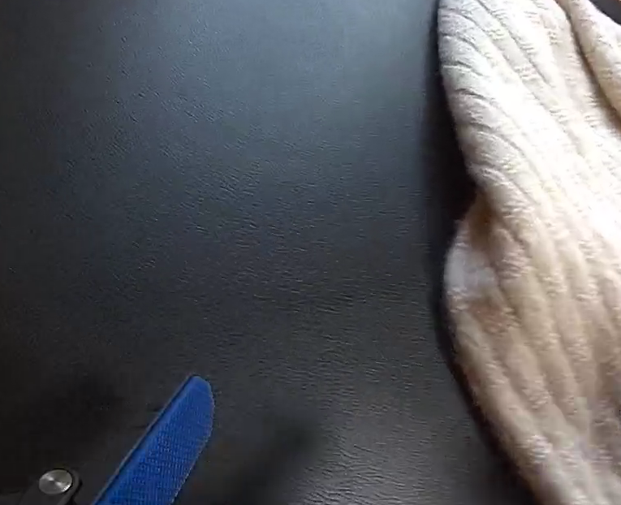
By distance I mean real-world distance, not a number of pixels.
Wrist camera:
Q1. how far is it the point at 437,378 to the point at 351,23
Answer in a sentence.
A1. The Euclidean distance from the point at 437,378 to the point at 351,23 measures 23.4 cm.

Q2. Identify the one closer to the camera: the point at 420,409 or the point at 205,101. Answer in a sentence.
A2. Between the point at 420,409 and the point at 205,101, the one more in the foreground is the point at 420,409.

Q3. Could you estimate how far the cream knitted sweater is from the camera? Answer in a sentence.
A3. Relative to the camera, the cream knitted sweater sits at a depth of 24.3 cm.

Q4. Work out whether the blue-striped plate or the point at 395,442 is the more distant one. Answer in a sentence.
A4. I'd need a view that shows the blue-striped plate, and this one doesn't.

